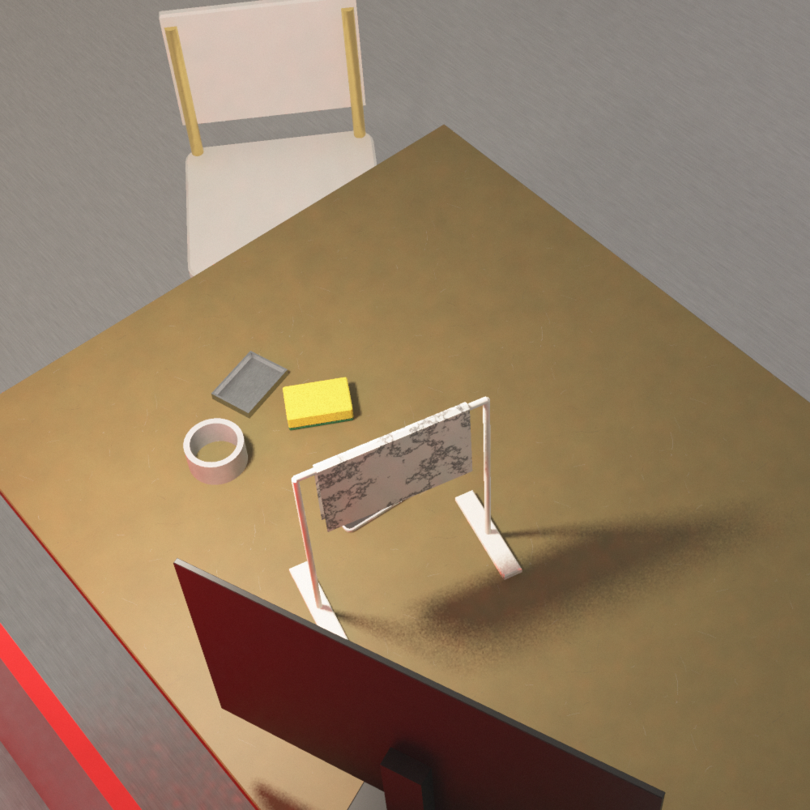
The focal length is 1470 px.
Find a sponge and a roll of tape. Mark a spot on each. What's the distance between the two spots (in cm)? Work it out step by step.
Sponge: at (317, 403), depth ≈ 236.9 cm
Roll of tape: at (211, 435), depth ≈ 235.7 cm
Gap across the image ≈ 17.7 cm
Depth gap = 236.9 - 235.7 = 1.2 cm
Distance = sqrt(gap across the image^2 + depth gap^2) = sqrt(17.7^2 + 1.2^2) = 17.7 cm
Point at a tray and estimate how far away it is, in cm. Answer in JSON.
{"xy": [249, 384], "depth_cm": 243.7}
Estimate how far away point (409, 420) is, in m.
2.378
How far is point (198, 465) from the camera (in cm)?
228.7
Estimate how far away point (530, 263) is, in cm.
257.5
